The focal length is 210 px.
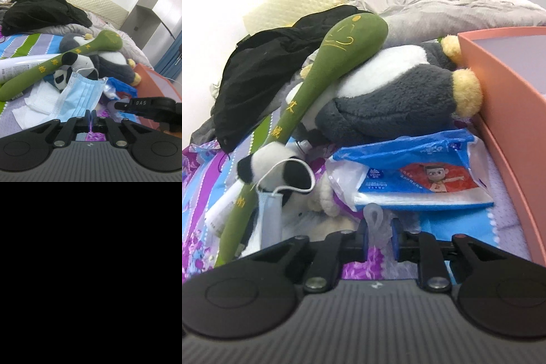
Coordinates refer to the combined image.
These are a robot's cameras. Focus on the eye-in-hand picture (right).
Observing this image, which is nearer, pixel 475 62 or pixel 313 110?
pixel 475 62

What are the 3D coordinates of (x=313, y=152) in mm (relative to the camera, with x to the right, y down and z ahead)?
(-80, -45, 315)

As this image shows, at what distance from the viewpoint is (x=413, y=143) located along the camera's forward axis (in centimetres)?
17.1

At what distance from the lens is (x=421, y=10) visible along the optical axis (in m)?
0.375

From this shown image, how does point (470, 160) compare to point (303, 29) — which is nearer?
point (470, 160)

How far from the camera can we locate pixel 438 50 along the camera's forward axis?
23.1 centimetres

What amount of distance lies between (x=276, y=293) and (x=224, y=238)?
295mm

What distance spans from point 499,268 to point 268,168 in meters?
0.212

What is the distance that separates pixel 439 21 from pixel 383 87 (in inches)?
13.66

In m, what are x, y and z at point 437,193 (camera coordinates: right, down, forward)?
(0.063, 0.010, 0.172)

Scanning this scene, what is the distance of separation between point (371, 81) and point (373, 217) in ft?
0.524

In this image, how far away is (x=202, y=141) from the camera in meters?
0.628

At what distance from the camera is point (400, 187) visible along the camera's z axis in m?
0.176

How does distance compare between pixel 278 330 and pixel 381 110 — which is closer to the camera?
pixel 278 330

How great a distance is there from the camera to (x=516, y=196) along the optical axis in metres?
0.152

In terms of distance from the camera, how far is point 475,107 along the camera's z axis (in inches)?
6.97

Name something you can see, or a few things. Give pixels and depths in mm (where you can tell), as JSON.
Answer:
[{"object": "thin clear plastic film", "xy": [374, 220]}, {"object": "blue tissue pack", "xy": [416, 180], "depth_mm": 175}, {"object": "orange box", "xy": [542, 145], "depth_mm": 95}]

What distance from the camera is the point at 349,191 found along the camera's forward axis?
0.606 feet
